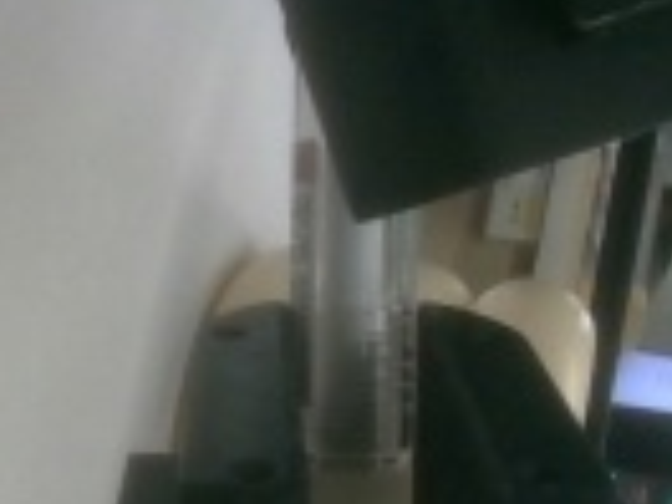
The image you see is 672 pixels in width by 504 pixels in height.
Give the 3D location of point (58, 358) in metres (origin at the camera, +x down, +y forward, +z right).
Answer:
(0.021, 0.210, -0.054)

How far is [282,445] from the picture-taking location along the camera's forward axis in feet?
0.248

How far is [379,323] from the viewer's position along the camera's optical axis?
3.27 inches

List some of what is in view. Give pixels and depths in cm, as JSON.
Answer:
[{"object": "barrel", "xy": [348, 292], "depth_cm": 8.2}]

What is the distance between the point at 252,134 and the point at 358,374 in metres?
0.228

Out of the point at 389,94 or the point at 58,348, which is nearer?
the point at 389,94

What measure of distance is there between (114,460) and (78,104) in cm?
8.5

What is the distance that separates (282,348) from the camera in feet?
0.290

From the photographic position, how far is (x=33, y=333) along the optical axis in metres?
0.199

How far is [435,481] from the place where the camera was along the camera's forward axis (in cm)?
8.2

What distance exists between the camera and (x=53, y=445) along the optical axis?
8.40 inches

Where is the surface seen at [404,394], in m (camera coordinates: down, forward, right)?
(0.011, 0.086, 0.005)

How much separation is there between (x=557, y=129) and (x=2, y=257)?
131 mm

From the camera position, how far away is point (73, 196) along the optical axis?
0.679ft

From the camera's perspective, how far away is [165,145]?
0.249 meters

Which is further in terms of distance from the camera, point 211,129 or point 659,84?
point 211,129

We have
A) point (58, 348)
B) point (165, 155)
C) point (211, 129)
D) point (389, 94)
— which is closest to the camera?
point (389, 94)
